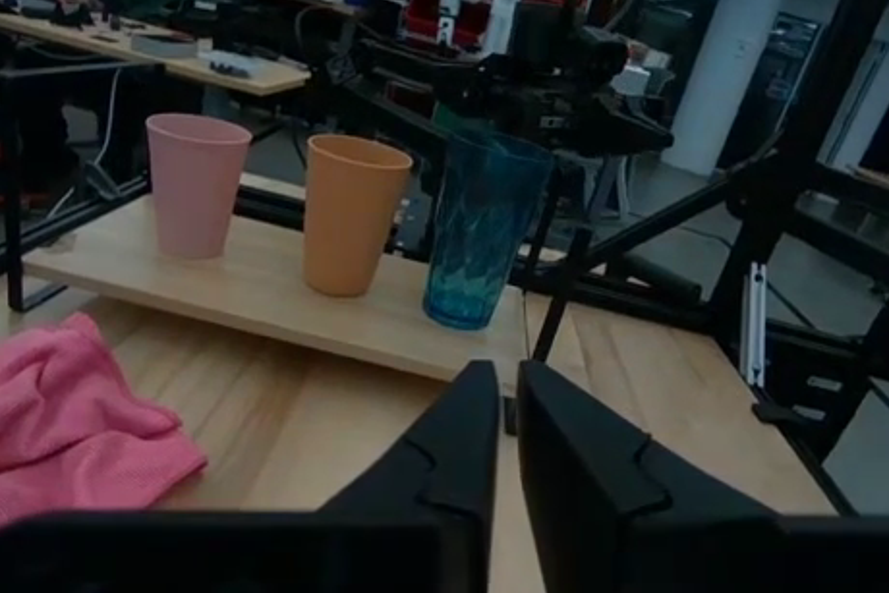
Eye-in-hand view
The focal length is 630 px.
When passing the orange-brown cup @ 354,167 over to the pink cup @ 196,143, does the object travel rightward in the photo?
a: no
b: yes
a: no
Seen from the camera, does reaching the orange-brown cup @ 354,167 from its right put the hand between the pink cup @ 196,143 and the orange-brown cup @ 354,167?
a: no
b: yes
a: no
